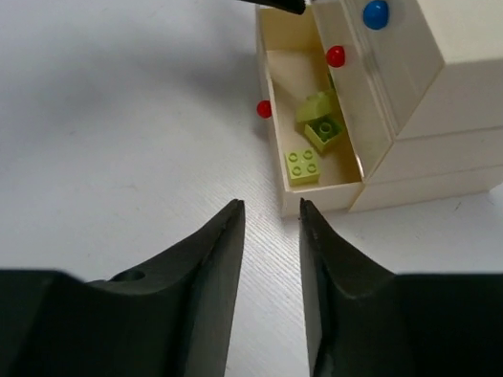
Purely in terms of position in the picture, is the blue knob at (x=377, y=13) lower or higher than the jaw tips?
higher
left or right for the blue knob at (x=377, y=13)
right
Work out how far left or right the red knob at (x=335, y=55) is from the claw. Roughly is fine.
right: 5 centimeters
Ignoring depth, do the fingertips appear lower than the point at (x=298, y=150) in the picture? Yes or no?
yes
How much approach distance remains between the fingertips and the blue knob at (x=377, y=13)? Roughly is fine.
15 centimeters
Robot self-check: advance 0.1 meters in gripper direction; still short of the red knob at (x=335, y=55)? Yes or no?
yes
